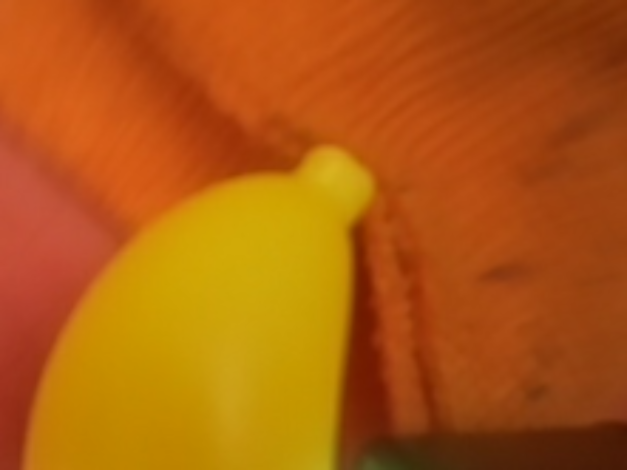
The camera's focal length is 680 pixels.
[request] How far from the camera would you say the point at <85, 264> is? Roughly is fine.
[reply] 81 mm
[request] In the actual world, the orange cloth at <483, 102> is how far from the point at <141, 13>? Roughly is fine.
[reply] 35 mm
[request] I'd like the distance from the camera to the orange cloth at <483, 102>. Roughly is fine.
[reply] 69 mm
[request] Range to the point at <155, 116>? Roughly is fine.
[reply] 73 mm
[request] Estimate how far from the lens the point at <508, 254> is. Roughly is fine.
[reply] 74 mm
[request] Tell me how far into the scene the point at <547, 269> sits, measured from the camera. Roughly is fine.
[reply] 75 mm
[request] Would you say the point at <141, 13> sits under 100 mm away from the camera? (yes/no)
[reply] yes
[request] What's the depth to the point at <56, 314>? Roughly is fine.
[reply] 81 mm
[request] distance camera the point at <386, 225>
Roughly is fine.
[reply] 73 mm
